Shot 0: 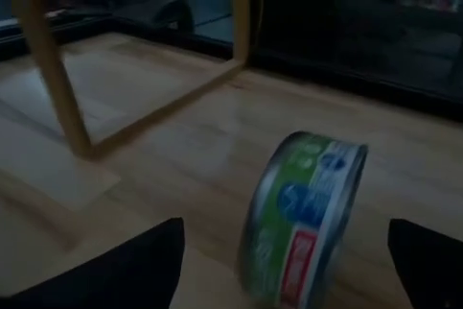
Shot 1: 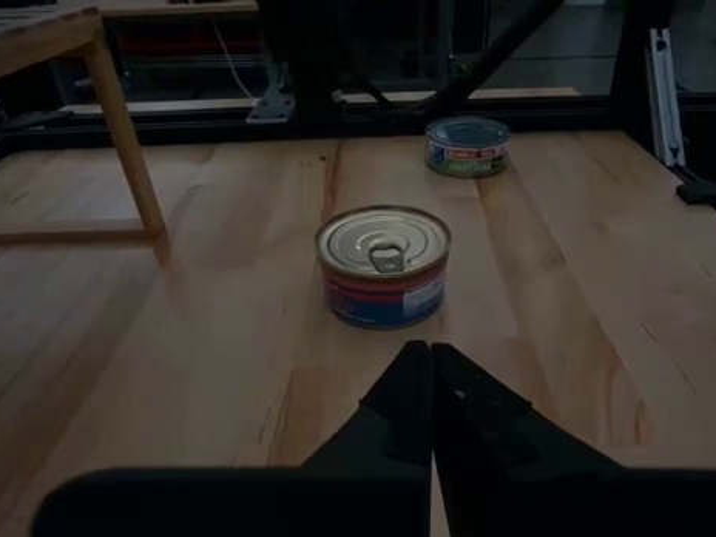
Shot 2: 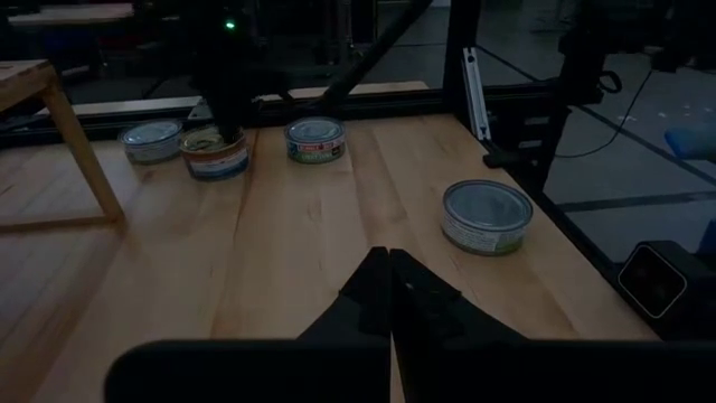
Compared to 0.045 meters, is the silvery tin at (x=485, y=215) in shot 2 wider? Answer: Yep.
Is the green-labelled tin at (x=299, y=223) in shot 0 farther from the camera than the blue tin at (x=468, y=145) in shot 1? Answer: Nope.
